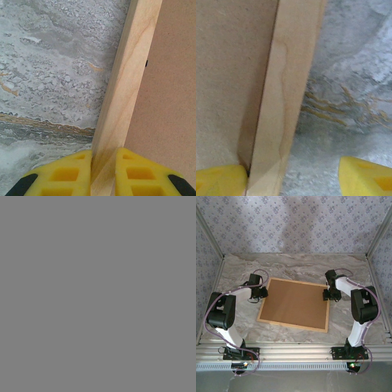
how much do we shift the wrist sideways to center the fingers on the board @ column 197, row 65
left by 1.5 in

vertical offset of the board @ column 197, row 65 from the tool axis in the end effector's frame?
up by 1.9 in

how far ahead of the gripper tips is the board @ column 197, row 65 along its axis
0.3 in

